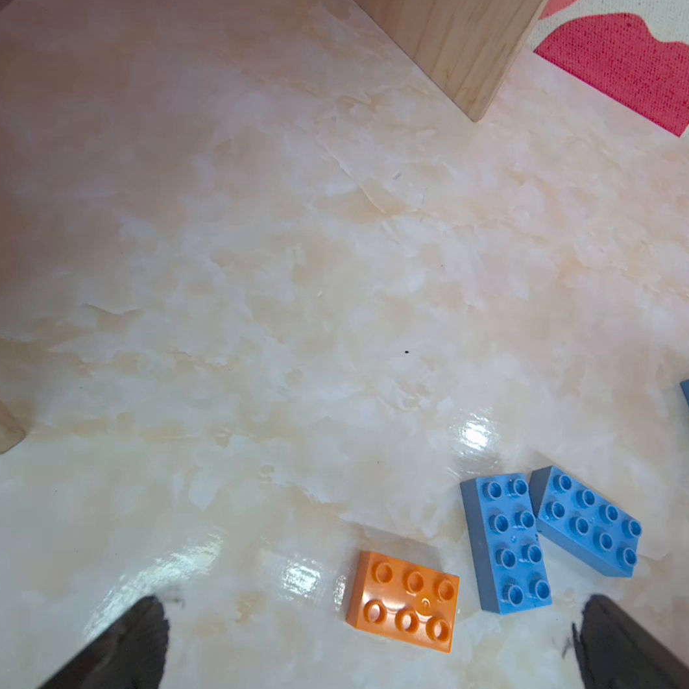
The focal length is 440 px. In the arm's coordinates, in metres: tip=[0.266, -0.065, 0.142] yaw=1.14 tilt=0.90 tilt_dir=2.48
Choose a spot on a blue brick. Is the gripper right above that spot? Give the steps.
Blue brick: pixel (507, 544)
Where the gripper would land: (300, 586)
Gap right in the picture: about 0.105 m
Gap up in the picture: about 0.018 m
Picture right, in the arm's axes = (cos(yaw), sin(yaw)) = (cos(1.14), sin(1.14)) = (0.418, 0.909)
Picture up, in the arm's axes = (-sin(yaw), cos(yaw)) = (-0.909, 0.418)
Move = gap right * picture right + gap up * picture up = 0.105 * (0.418, 0.909) + 0.018 * (-0.909, 0.418) = (0.028, 0.103) m
Goal = tip + move = (0.266, -0.065) + (0.028, 0.103) = (0.294, 0.038) m
Distance to move = sqrt(0.028^2 + 0.103^2) = 0.107 m
Lined up (within 0.02 m)? 0.107 >= 0.02, so no
